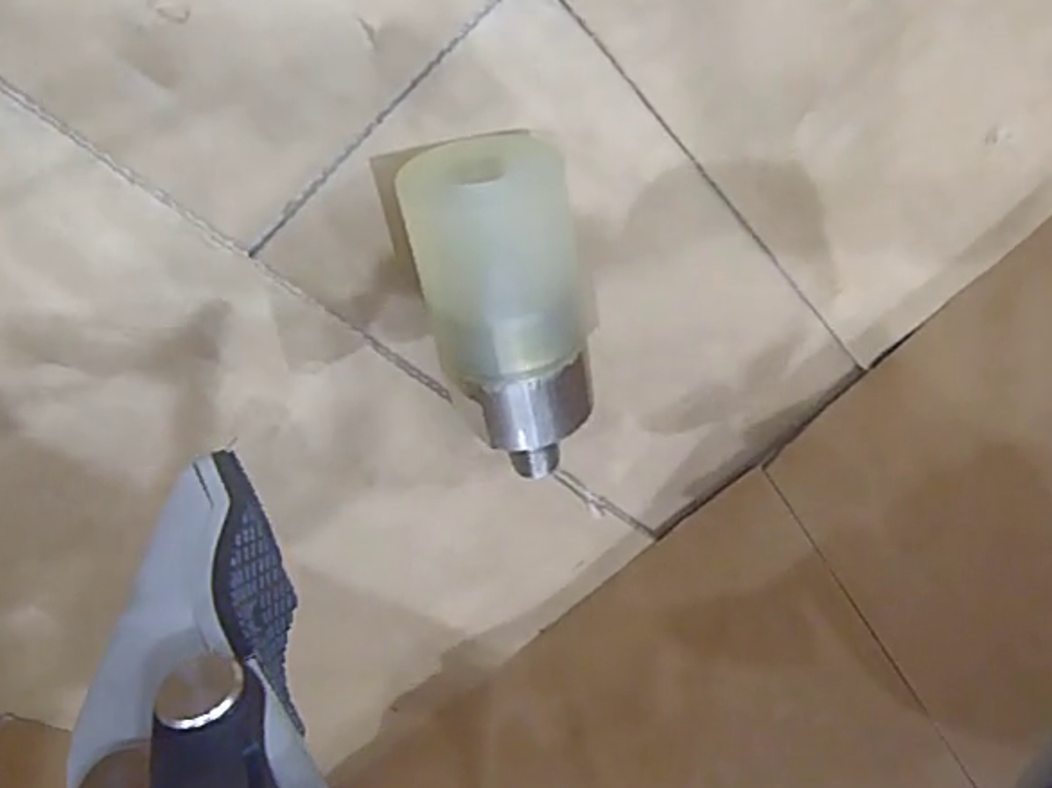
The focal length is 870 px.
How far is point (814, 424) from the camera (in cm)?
19.0
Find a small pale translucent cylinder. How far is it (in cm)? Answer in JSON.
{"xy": [494, 262], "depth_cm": 12.7}
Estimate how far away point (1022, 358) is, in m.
0.168
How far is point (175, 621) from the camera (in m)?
0.093
